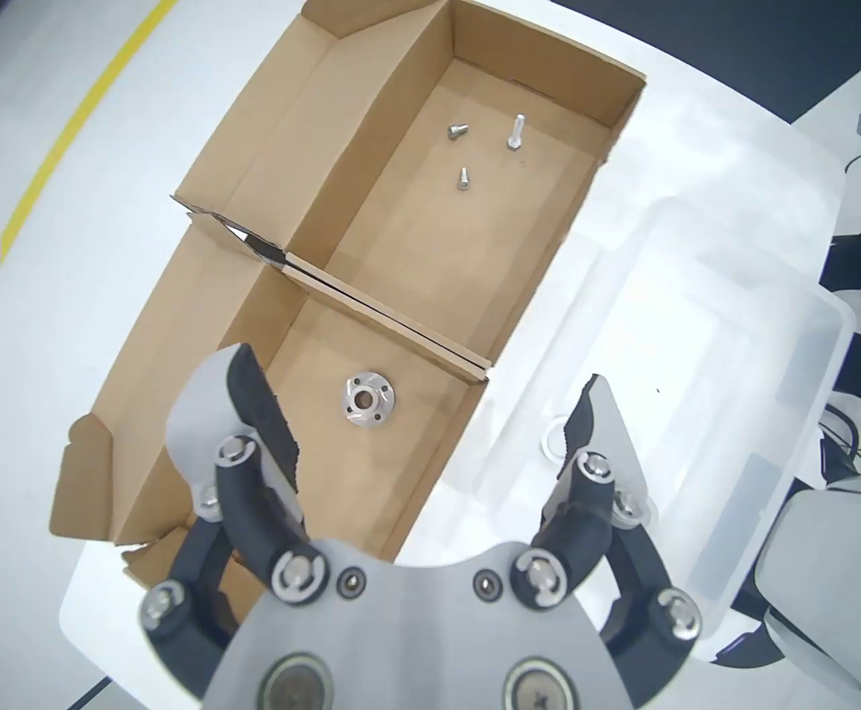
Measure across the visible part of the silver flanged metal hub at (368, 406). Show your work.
Physical size ≈ 5.6 cm
Edge pixels: (368, 372), (368, 426)
Apparent size = 426 - 372 = 54 px
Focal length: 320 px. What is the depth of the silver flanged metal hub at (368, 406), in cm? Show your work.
Depth = focal length · physical size / apparent size = 320 · 5.6 / 54 = 33.2 cm
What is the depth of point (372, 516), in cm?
32.8
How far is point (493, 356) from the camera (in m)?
0.291
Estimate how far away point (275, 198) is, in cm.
32.3
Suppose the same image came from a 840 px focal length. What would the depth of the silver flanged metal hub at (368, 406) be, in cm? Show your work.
Depth = focal length · physical size / apparent size = 840 · 5.6 / 54 = 87.1 cm
